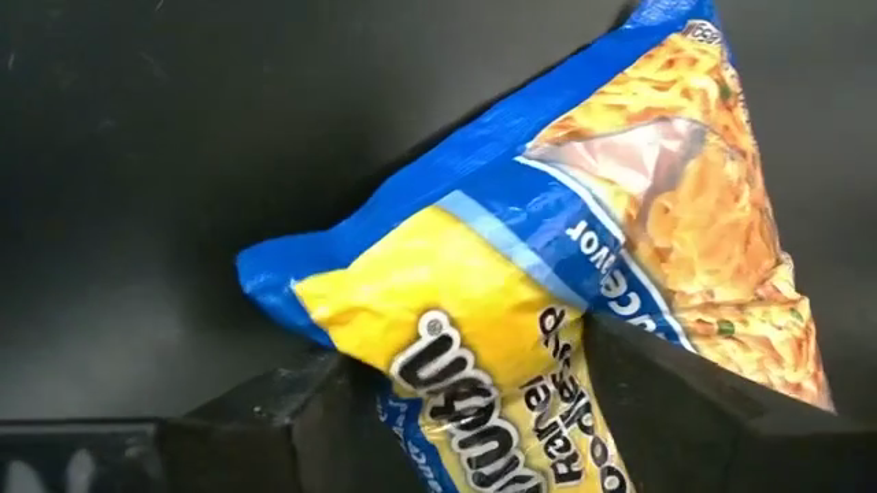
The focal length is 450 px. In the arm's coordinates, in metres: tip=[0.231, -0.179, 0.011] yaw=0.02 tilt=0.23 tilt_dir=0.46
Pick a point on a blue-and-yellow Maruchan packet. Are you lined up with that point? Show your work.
Blue-and-yellow Maruchan packet: at (547, 260)
Going straight down, the gripper lands at: (483, 328)
Error right in the image ~ 0.002 m
Error up in the image ~ 0.024 m
Image right, in the arm's axes = (cos(yaw), sin(yaw)) = (cos(0.02), sin(0.02)) = (1.000, 0.020)
Image up, in the arm's axes = (-sin(yaw), cos(yaw)) = (-0.020, 1.000)
Move = error right * image right + error up * image up = 0.002 * (1.000, 0.020) + 0.024 * (-0.020, 1.000) = (0.002, 0.024) m
New position = tip + move = (0.231, -0.179) + (0.002, 0.024) = (0.233, -0.155) m
Length of the move = sqrt(0.002**2 + 0.024**2) = 0.024 m
Lined up (within 0.02 m)? 0.024 >= 0.02, so no
